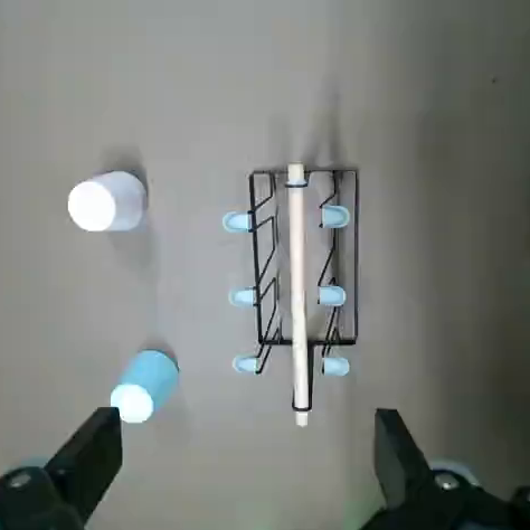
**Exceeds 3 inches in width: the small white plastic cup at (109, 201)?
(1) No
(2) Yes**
2

